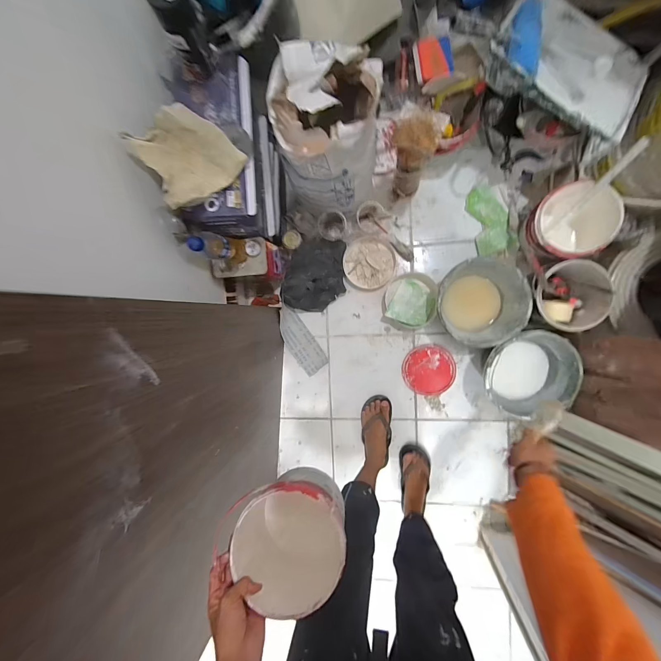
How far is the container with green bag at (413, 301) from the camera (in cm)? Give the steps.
Edges: (410, 273), (410, 329)
Physical size ~ 18.9 cm
Size in pixels = 329 - 273 = 56 px
Focal length ~ 300 px
Depth = focal length * physical size / size in pixels = 300 * 18.9 / 56 = 101.2 cm
